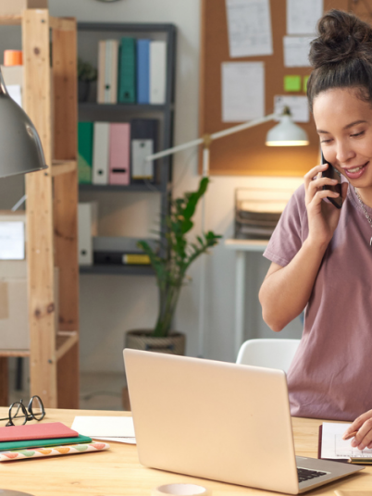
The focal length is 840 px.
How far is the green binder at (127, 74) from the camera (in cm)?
456.2
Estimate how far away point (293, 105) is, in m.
4.742
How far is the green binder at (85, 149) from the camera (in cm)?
459.4
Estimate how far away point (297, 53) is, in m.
4.719
